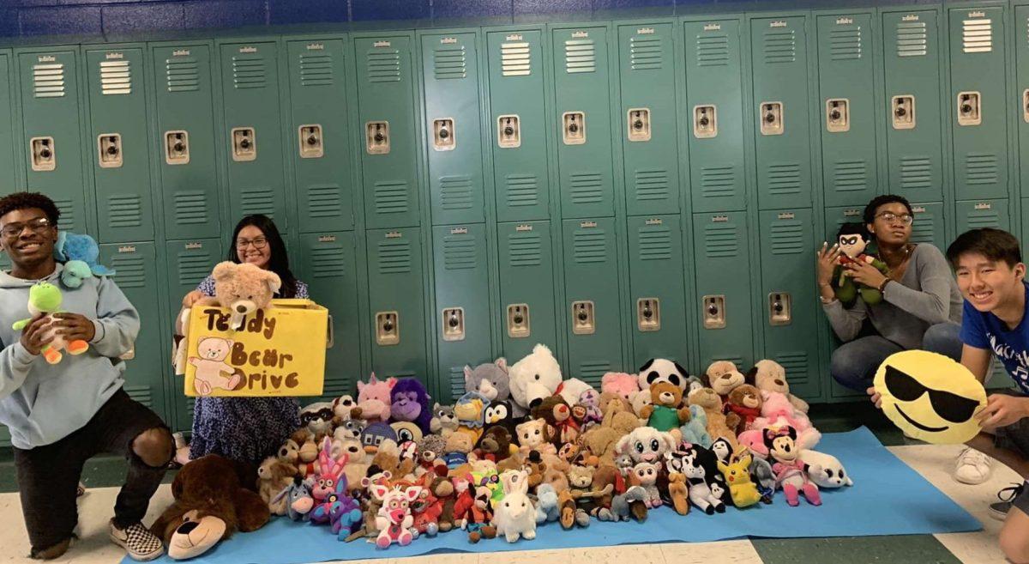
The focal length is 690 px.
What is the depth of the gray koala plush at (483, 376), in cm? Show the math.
Endpoints: (463, 379), (509, 379)
Physical size ≈ 25.9 cm
Apparent size = 509 − 463 = 46 px
Distance = focal length × physical size / apparent size = 690 × 25.9 / 46 = 388.5 cm
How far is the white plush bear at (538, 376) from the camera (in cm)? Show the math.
Endpoints: (509, 391), (558, 362)
Physical size ≈ 31.6 cm
Apparent size = √((558 − 509)² + (391 − 362)²) = 57 px
Distance = focal length × physical size / apparent size = 690 × 31.6 / 57 = 382.5 cm
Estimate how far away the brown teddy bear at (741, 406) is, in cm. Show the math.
Endpoints: (737, 386), (737, 436)
Physical size ≈ 26.1 cm
Apparent size = 436 − 386 = 50 px
Distance = focal length × physical size / apparent size = 690 × 26.1 / 50 = 360.2 cm
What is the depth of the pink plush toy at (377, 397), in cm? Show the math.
Endpoints: (372, 373), (372, 422)
Physical size ≈ 26.9 cm
Apparent size = 422 − 373 = 49 px
Distance = focal length × physical size / apparent size = 690 × 26.9 / 49 = 378.8 cm
